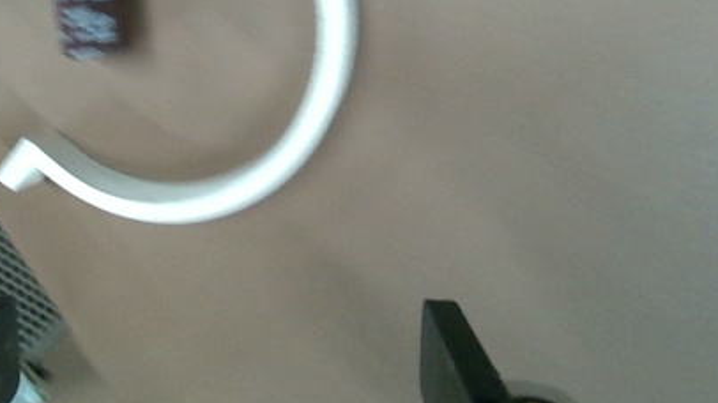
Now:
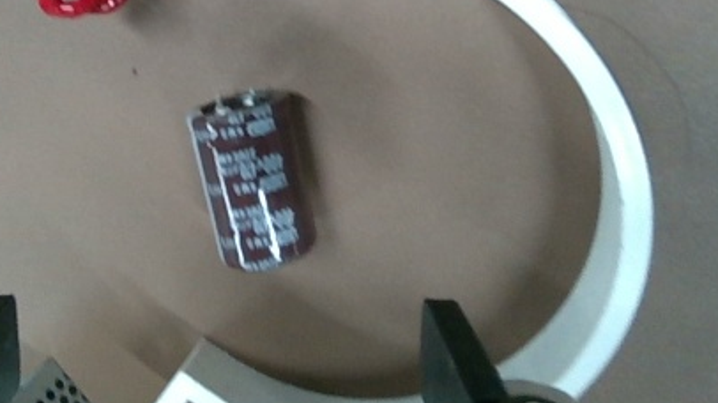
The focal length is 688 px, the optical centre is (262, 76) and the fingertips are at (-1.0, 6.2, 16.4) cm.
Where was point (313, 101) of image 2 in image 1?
out of view
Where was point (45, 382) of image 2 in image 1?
out of view
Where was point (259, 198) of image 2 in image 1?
[88, 4]
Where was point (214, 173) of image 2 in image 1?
out of view
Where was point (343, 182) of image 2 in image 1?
[157, 12]
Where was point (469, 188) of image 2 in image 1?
[241, 20]
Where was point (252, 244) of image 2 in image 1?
[80, 38]
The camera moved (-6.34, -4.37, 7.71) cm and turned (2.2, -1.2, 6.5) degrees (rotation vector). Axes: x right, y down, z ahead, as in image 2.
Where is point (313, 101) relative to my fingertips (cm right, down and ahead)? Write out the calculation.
In image 1: out of view, so can't triangulate
Depth: about 21.0 cm
Right of the camera = (x - centre x) * depth / focal length = (313 - 262) * 21.0 / 688 = 1.6 cm
Down from the camera = (y - centre y) * depth / focal length = (101 - 76) * 21.0 / 688 = 0.8 cm
Offset = (right, down, depth) - fingertips = (1.6, 0.8, 21.0) - (-1.0, 6.2, 16.4) = (2.6, -5.4, 4.6) cm
Between the fingers? no
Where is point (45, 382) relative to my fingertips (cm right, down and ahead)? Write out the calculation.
In image 1: out of view, so can't triangulate
Depth: about 25.0 cm
Right of the camera = (x - centre x) * depth / focal length = (45 - 262) * 25.0 / 688 = -7.9 cm
Down from the camera = (y - centre y) * depth / focal length = (382 - 76) * 25.0 / 688 = 11.1 cm
Offset = (right, down, depth) - fingertips = (-7.9, 11.1, 25.0) - (-1.0, 6.2, 16.4) = (-6.9, 4.9, 8.6) cm
Between the fingers? no
